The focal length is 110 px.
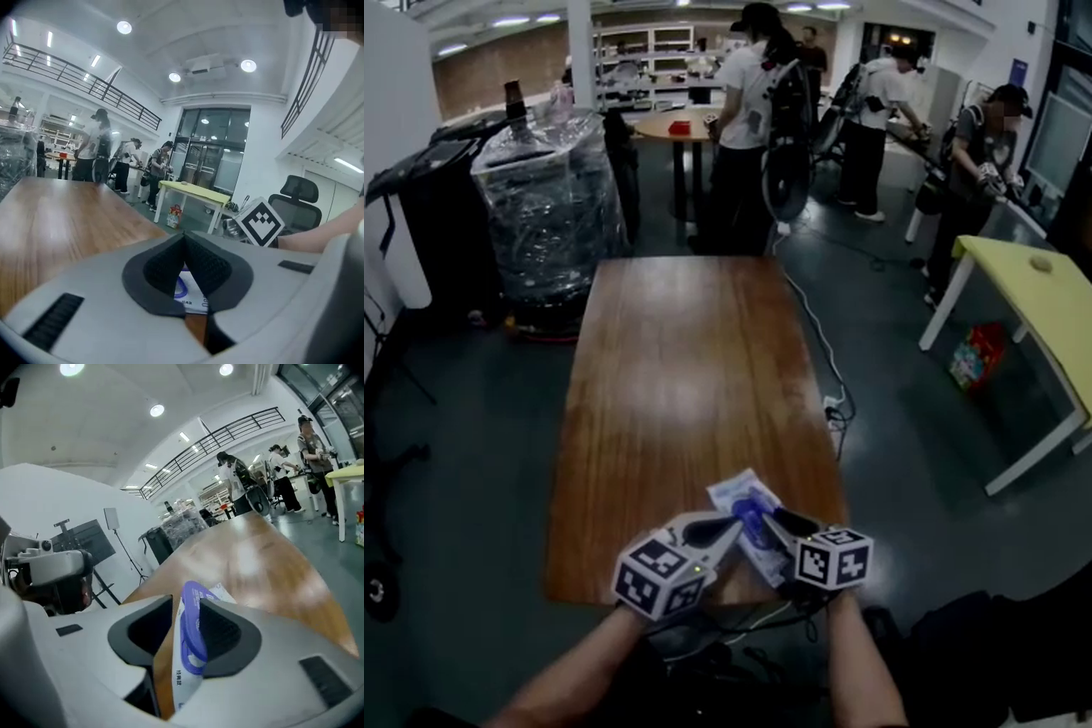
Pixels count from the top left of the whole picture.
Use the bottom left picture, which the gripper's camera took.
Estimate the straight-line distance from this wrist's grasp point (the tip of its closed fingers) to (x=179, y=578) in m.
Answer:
0.268

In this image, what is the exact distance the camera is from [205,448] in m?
3.733

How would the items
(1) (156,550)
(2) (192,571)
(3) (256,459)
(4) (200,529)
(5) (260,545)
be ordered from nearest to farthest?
(5) (260,545) → (2) (192,571) → (4) (200,529) → (1) (156,550) → (3) (256,459)

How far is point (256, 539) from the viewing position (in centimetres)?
32.9

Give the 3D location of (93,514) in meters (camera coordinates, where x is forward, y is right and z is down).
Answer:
(1.661, -1.673, -0.574)

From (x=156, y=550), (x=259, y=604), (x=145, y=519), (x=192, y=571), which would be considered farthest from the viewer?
(x=145, y=519)

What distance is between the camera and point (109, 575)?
165.4cm

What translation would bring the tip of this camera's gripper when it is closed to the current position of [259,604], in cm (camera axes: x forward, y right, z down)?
(3.4, 12.9, 4.5)

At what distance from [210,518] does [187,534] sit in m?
1.056

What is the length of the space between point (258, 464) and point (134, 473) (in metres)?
7.046

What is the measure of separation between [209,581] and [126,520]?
2602 mm

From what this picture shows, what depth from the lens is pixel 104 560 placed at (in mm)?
1653

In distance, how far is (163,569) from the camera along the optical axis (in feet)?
1.799

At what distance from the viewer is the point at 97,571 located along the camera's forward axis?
1.491 metres

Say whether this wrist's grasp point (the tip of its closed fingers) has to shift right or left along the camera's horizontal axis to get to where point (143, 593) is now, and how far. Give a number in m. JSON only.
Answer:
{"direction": "left", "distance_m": 0.155}

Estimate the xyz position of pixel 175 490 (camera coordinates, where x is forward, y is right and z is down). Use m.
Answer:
(4.753, -0.338, -2.638)

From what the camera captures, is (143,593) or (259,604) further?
(143,593)

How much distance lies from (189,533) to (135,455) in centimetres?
595.5

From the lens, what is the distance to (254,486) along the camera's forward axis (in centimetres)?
119.0

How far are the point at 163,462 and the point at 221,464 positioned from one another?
224.86 inches

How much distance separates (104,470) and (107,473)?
1.110 feet

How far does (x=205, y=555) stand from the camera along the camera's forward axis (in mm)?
447

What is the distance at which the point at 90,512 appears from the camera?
1.641 meters

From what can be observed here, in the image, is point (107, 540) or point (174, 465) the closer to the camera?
point (107, 540)

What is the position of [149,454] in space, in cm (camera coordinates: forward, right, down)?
(440.7, -173.3, -463.7)

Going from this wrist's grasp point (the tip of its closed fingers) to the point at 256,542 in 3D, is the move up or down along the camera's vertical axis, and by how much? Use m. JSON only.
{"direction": "up", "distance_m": 0.064}
